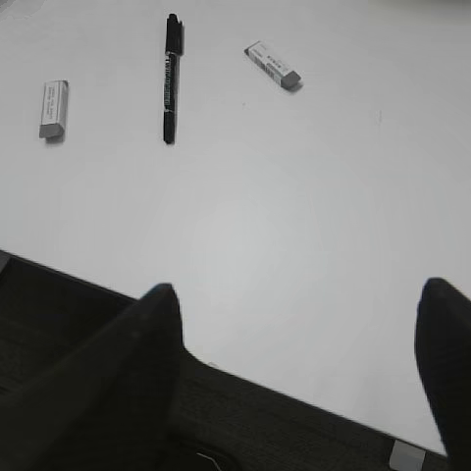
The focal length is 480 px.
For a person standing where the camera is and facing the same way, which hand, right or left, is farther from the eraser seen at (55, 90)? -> Right.
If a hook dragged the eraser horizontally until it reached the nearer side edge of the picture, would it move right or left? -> Left.
